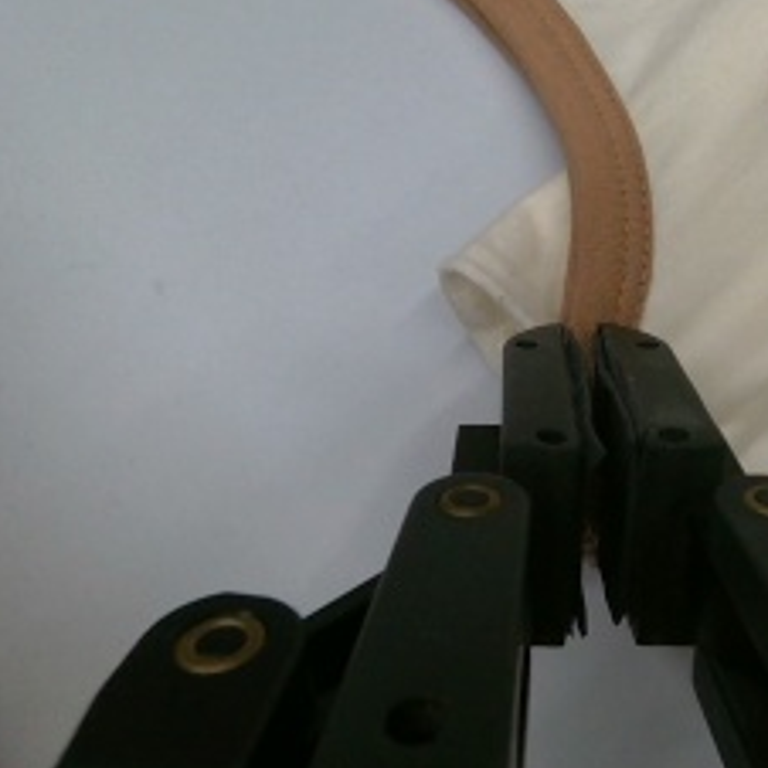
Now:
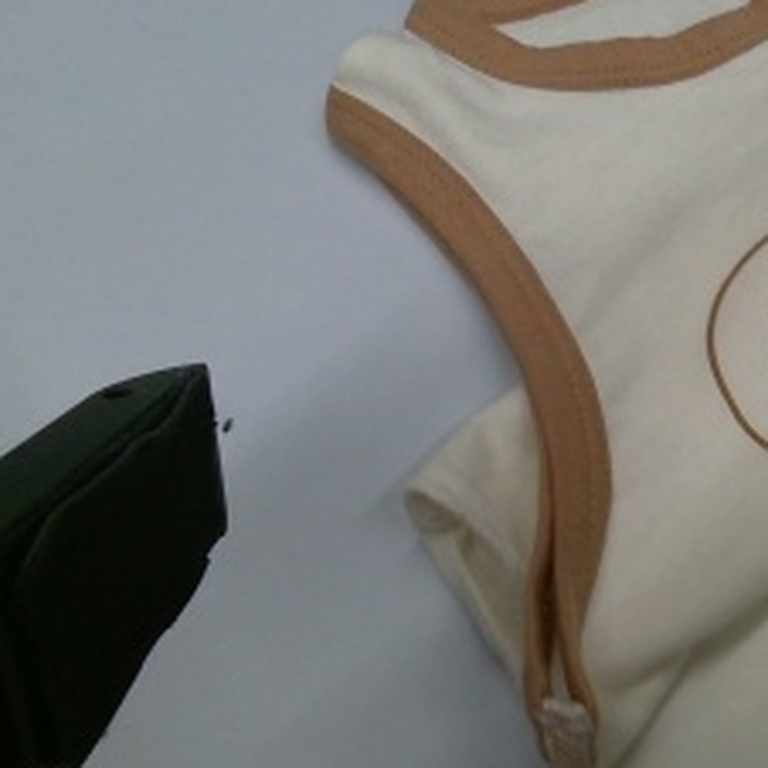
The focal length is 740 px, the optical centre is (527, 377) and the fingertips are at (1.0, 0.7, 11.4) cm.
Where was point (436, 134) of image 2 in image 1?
out of view
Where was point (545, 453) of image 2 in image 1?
[574, 232]
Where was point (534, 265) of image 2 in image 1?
[581, 29]
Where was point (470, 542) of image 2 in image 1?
[513, 335]
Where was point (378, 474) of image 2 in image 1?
[423, 275]
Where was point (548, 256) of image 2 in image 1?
[597, 18]
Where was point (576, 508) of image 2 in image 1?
[602, 291]
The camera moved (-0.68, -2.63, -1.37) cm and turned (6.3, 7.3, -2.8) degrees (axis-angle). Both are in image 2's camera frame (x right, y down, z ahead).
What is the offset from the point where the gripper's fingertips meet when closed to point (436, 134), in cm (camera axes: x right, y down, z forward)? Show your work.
In image 1: out of view, so can't triangulate
Depth ≈ 17.9 cm
Right of the camera = (x − centre x) × depth / focal length = (436 − 527) × 17.9 / 740 = -2.2 cm
Down from the camera = (y − centre y) × depth / focal length = (134 − 377) × 17.9 / 740 = -5.9 cm
From the fingertips = (right, down, depth) − fingertips = (-2.2, -5.9, 17.9) − (1.0, 0.7, 11.4) = (-3.2, -6.6, 6.5) cm
Between the fingers? no
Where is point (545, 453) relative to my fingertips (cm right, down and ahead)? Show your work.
In image 1: (574, 232)
Lens distortion: small
Corrected for the turn = (574, 232) rotated by (-6.3, -7.3, 2.8) degrees = (484, 315)
Shift in y = 315 − 453 = -138 px
Pixels from centre = 315 − 377 = -62 px
Depth = (focal length × move down − pixels from centre × move ahead) / shift = (740 × (-2.63) − (-62) × (-1.37)) / (-138) = (-1946.2 − 84.94) / (-138) = -2031.14 / (-138) = 14.7 cm
Right of the camera = (x − centre x) × depth / focal length = (545 − 527) × 14.7 / 740 = 0.4 cm
Down from the camera = (y − centre y) × depth / focal length = (453 − 377) × 14.7 / 740 = 1.5 cm
From the fingertips = (right, down, depth) − fingertips = (0.4, 1.5, 14.7) − (1.0, 0.7, 11.4) = (-0.6, 0.8, 3.3) cm
Between the fingers? no
